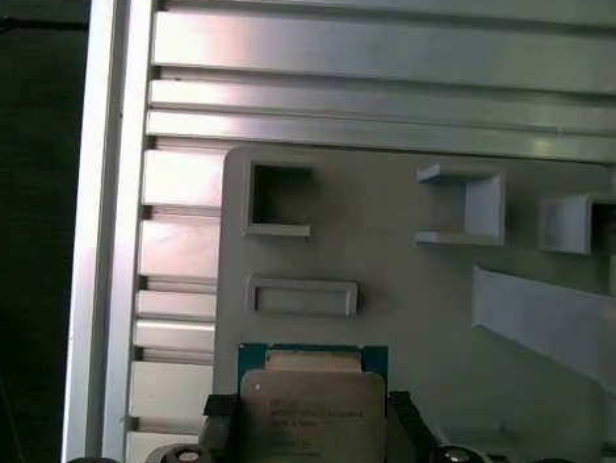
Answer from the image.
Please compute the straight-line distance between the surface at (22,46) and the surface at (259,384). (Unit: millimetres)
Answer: Somewhere around 1228 millimetres.
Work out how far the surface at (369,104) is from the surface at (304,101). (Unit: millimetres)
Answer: roughly 38 millimetres
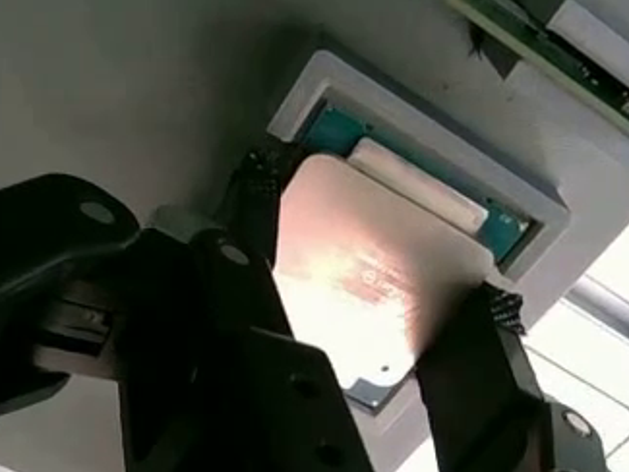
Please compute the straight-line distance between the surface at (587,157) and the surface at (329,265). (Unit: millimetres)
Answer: Somewhere around 55 millimetres.
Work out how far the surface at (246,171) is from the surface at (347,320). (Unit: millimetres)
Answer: roughly 35 millimetres
